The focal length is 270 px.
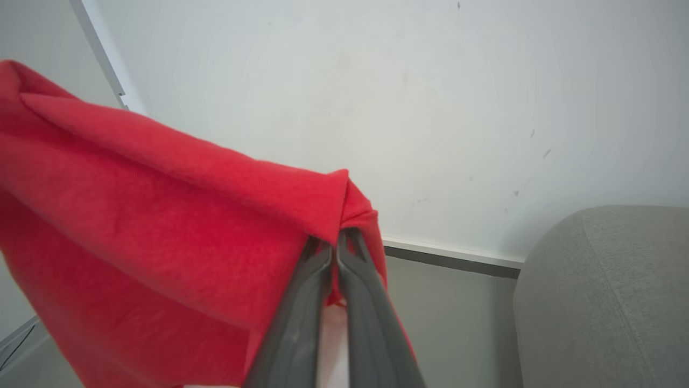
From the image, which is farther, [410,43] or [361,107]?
[361,107]

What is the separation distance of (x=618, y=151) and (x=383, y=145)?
1.375 feet

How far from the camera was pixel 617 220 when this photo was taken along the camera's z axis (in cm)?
33.1

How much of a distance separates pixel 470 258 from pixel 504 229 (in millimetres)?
114

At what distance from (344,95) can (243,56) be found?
10.08 inches

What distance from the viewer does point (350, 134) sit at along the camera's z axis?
0.597m

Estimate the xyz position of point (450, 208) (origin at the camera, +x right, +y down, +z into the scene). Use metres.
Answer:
(0.252, -0.018, 0.611)

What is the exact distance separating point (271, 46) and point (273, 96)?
0.104 metres

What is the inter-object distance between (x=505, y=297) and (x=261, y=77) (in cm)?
78.6

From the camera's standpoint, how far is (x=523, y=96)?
434 mm

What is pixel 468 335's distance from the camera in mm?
571

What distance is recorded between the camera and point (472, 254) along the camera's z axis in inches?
25.78

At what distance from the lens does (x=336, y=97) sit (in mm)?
559

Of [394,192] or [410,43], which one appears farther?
[394,192]

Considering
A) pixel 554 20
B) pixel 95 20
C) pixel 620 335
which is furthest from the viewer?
pixel 95 20

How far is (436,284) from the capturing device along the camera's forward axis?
0.687m

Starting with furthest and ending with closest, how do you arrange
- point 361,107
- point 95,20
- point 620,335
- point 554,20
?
1. point 95,20
2. point 361,107
3. point 554,20
4. point 620,335

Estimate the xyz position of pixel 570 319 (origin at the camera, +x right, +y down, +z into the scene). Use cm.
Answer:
(27.4, 12.4, 30.0)

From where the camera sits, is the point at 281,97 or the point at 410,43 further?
the point at 281,97

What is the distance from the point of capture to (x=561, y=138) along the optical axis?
0.446m

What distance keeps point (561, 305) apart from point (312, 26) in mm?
617

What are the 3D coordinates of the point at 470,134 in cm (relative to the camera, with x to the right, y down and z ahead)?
(24.8, -16.0, 50.1)

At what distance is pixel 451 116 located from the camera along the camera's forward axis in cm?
49.5
